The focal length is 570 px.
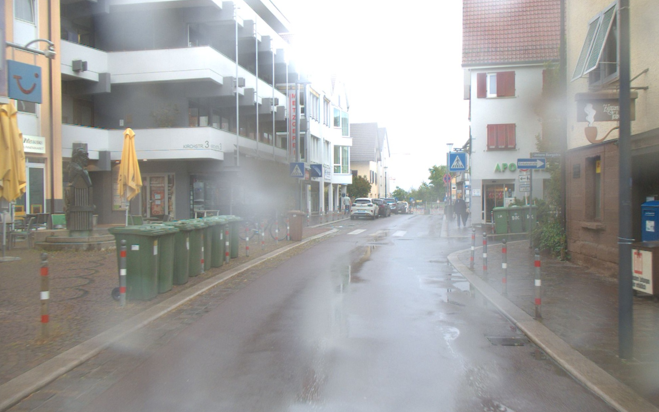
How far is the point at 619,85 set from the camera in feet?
36.6

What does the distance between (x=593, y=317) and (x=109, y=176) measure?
26329mm

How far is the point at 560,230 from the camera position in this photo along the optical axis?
14128 millimetres

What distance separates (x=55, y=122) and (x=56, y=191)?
2776 millimetres

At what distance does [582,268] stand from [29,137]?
2069 cm

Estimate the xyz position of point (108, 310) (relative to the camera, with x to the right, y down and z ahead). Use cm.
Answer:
(-305, 137, 791)

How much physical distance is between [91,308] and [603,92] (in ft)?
29.4

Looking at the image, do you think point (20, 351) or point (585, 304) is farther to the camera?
point (585, 304)

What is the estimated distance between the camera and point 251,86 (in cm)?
3202

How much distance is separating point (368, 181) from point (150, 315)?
188ft

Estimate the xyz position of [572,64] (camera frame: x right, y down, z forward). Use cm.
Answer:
(588, -325, 1376)

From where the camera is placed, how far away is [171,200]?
28.4 meters

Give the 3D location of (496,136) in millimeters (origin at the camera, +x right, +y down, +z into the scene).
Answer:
(8722, -3453, 29751)

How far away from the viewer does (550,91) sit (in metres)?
25.4

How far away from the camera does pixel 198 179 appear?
31.4 m

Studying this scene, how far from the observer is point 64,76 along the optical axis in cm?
2533

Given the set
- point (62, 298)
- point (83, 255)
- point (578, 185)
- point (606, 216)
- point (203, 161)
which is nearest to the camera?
point (62, 298)

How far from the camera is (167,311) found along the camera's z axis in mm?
7917

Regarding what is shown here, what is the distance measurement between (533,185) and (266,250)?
47.9 feet

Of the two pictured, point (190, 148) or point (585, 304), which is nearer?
point (585, 304)

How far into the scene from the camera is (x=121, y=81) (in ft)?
89.5

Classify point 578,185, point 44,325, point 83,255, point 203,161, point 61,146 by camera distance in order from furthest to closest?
point 203,161, point 61,146, point 83,255, point 578,185, point 44,325

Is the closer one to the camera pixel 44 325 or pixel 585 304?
pixel 44 325
